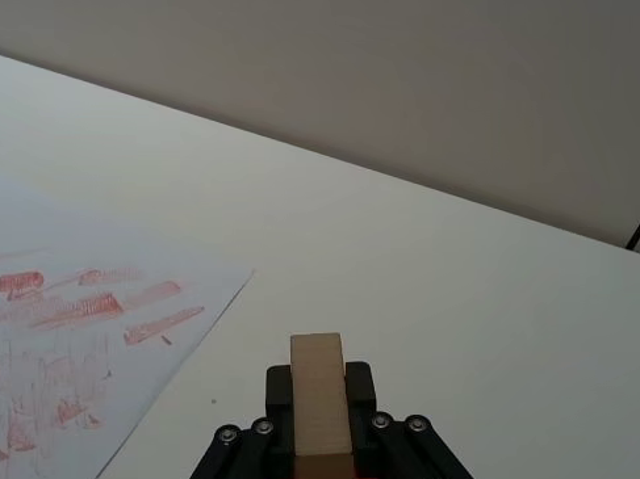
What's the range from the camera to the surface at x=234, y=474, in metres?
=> around 0.126 metres
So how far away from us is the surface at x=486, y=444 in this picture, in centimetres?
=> around 23.1 centimetres
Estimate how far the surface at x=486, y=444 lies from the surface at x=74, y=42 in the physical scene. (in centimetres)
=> around 44.8 centimetres
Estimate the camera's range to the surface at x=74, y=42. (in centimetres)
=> around 44.7 centimetres
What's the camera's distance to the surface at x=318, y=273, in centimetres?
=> around 30.2 centimetres
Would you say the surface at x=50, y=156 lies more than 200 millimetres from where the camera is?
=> yep
